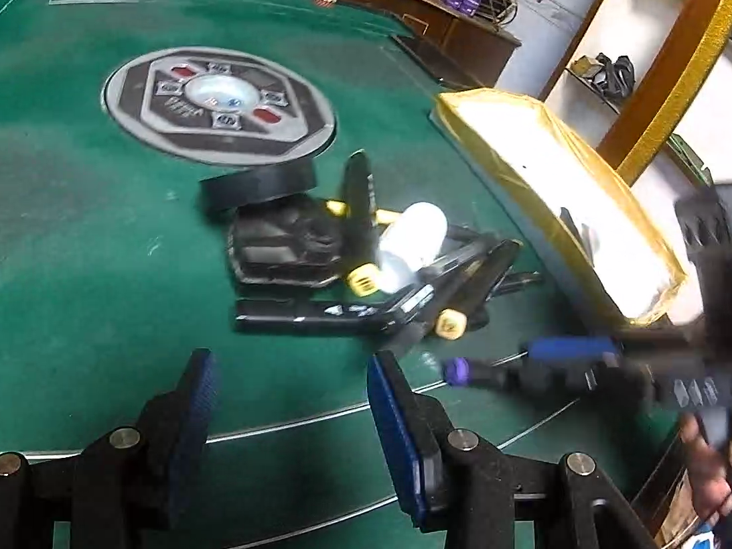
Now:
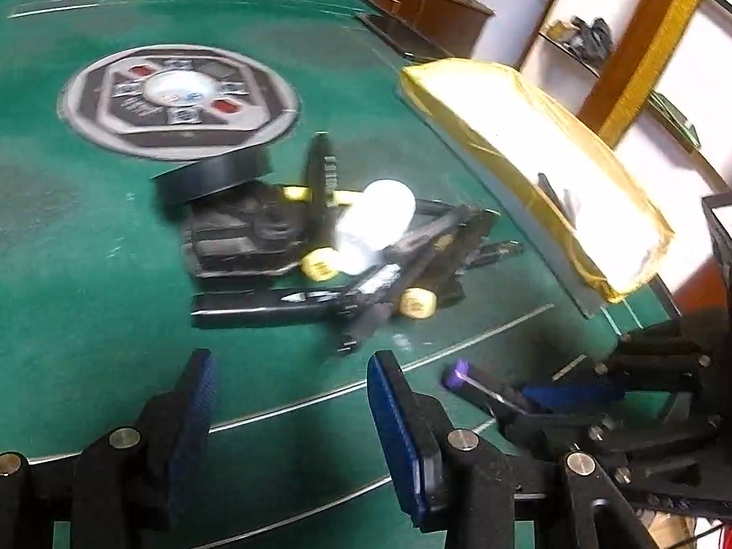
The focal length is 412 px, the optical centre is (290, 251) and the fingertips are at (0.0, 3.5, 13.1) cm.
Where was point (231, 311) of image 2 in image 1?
[272, 318]
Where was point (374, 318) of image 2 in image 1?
[410, 336]
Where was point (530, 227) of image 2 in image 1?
[552, 259]
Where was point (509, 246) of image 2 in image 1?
[531, 276]
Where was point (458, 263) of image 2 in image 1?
[485, 290]
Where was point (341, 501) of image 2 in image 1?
[357, 513]
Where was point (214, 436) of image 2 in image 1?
[233, 442]
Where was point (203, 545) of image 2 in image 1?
out of view
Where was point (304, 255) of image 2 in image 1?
[348, 269]
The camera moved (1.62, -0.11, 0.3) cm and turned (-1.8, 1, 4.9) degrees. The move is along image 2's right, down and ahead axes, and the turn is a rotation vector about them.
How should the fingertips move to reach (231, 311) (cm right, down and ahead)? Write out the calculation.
Same point in image 1: (272, 318)
Lens distortion: small
Corrected for the turn = (272, 318) rotated by (1.8, -1, -4.9) degrees = (270, 306)
Shift in x = 270 - 231 = 39 px
Pixels from centre = 270 - 290 = -20 px
Depth = (focal length · move right - pixels from centre · move ahead) / shift = (412 · 1.62 - (-20) · 0.3) / 39 = (667.44 - (-6)) / 39 = 673.44 / 39 = 17.3 cm
Right of the camera = (x - centre x) · depth / focal length = (231 - 290) · 17.3 / 412 = -2.5 cm
Down from the camera = (y - centre y) · depth / focal length = (311 - 251) · 17.3 / 412 = 2.5 cm
From the fingertips = (right, down, depth) - fingertips = (-2.5, 2.5, 17.3) - (0.0, 3.5, 13.1) = (-2.5, -1.0, 4.2) cm
Is that point where the fingertips would close? no
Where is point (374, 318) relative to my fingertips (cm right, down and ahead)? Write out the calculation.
Same point in image 1: (410, 336)
Lens distortion: too large to triangulate
Estimated depth ≈ 17.0 cm
Right of the camera = (x - centre x) · depth / focal length = (374 - 290) · 17.0 / 412 = 3.5 cm
Down from the camera = (y - centre y) · depth / focal length = (318 - 251) · 17.0 / 412 = 2.8 cm
From the fingertips = (right, down, depth) - fingertips = (3.5, 2.8, 17.0) - (0.0, 3.5, 13.1) = (3.5, -0.7, 3.9) cm
Is that point where the fingertips would close? no
